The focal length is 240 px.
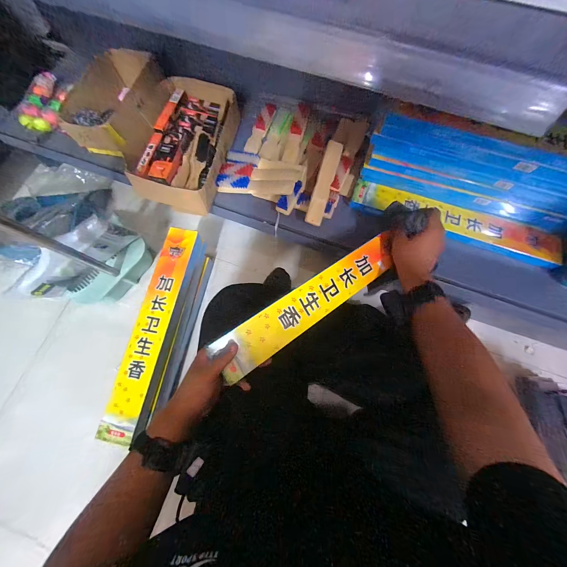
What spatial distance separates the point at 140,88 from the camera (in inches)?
24.48

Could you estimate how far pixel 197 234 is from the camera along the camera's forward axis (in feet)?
2.088

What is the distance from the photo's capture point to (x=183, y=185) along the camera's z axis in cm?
58.2

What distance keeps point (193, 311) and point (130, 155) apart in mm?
462

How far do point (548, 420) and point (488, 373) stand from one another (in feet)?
1.418

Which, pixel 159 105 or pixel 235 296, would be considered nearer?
pixel 235 296

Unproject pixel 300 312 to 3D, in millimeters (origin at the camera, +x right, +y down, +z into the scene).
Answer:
(31, 53, 447)

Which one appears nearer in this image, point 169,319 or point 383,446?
point 383,446

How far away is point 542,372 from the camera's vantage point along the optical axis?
66.2 cm

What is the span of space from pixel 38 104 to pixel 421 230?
1052mm

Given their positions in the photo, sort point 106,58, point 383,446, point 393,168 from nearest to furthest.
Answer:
point 383,446
point 393,168
point 106,58

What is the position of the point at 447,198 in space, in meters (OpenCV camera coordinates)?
(0.406, -0.210, 0.603)

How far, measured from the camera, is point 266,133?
0.669m

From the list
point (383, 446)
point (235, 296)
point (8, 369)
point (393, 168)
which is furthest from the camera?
point (8, 369)

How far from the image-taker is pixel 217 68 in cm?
66.3

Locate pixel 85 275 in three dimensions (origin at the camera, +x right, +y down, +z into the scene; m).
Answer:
(-0.525, -0.021, 0.646)

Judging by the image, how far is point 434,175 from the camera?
0.558 metres

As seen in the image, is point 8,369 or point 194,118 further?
point 8,369

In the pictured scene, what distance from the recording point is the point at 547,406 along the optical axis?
22.19 inches

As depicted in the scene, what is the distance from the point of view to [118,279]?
26.36 inches

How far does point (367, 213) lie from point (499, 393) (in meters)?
0.428

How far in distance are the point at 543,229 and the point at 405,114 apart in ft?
1.364

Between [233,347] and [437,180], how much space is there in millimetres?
585
